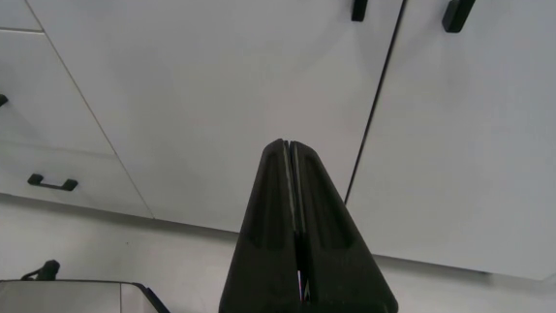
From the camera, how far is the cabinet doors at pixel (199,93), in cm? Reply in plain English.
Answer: The depth of the cabinet doors at pixel (199,93) is 39.7 centimeters.
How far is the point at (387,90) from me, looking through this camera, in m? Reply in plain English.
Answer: Along the camera's viewing axis, the point at (387,90) is 0.363 meters out.
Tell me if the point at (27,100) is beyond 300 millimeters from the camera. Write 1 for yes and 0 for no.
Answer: 1
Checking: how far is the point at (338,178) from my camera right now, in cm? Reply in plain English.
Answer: The point at (338,178) appears at a camera distance of 49.0 centimeters.
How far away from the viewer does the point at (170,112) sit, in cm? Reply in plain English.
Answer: The point at (170,112) sits 42.8 centimeters from the camera.
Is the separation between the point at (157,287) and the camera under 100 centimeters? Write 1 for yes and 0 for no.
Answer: 1
